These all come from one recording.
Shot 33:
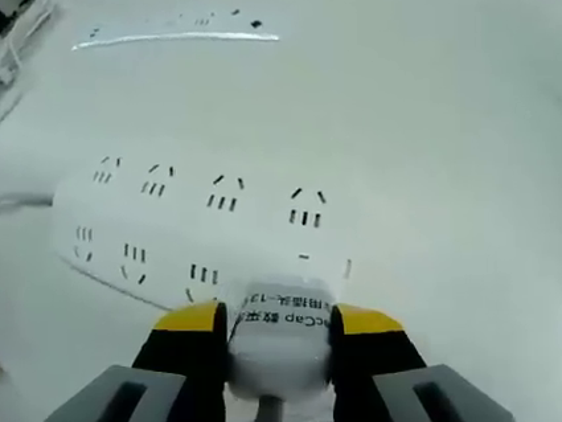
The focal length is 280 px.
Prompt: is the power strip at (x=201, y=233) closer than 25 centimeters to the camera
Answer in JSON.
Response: {"estimate": true}

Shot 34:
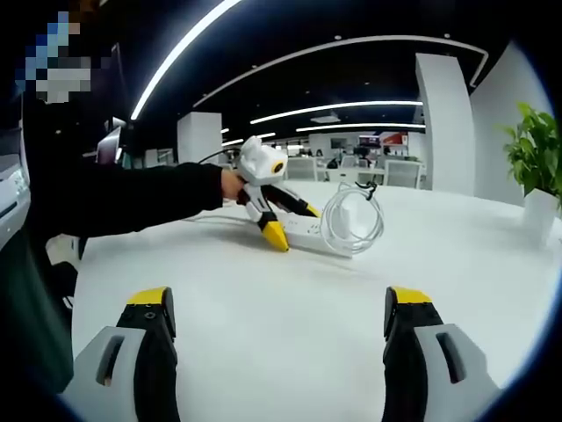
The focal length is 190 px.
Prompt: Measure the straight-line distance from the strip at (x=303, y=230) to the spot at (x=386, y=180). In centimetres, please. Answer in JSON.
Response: {"estimate_cm": 184.7}

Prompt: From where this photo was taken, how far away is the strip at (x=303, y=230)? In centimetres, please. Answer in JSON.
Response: {"estimate_cm": 30.0}

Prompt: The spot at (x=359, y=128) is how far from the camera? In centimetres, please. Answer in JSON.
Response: {"estimate_cm": 474.2}

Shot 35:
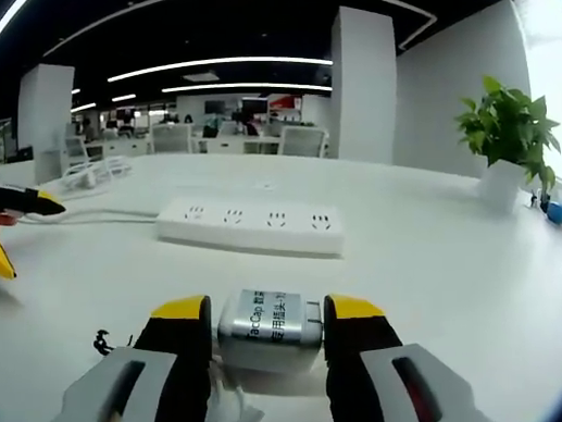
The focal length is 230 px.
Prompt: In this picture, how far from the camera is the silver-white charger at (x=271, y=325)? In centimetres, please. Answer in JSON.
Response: {"estimate_cm": 9.7}

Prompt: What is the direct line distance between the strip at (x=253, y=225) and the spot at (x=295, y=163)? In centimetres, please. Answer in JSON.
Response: {"estimate_cm": 60.4}

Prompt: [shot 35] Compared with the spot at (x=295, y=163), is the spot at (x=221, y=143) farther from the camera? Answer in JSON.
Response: {"estimate": true}

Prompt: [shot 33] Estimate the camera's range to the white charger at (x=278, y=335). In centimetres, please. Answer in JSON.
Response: {"estimate_cm": 8.8}

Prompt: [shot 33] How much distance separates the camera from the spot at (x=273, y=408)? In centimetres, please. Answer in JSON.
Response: {"estimate_cm": 7.7}

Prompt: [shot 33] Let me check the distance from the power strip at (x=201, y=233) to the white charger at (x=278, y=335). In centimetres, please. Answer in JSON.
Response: {"estimate_cm": 7.2}

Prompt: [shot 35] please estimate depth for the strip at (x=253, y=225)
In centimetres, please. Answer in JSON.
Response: {"estimate_cm": 23.2}

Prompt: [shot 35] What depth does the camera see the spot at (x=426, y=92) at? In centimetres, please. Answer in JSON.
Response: {"estimate_cm": 231.6}

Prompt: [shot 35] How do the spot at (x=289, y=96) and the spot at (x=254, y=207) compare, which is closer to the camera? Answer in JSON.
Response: {"estimate": "spot at (x=254, y=207)"}

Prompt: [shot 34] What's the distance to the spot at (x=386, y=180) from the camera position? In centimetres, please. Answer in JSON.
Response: {"estimate_cm": 174.2}

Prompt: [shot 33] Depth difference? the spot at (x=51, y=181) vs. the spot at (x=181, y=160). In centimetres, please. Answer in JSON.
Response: {"estimate_cm": 3.4}

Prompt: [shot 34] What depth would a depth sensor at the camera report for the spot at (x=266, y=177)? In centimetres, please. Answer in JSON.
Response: {"estimate_cm": 31.8}

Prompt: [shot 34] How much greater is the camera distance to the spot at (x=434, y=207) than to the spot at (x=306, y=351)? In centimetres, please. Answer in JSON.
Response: {"estimate_cm": 34.8}

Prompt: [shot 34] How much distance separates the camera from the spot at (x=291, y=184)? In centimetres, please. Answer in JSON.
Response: {"estimate_cm": 101.7}

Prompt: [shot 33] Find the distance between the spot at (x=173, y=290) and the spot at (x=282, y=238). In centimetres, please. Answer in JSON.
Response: {"estimate_cm": 6.5}

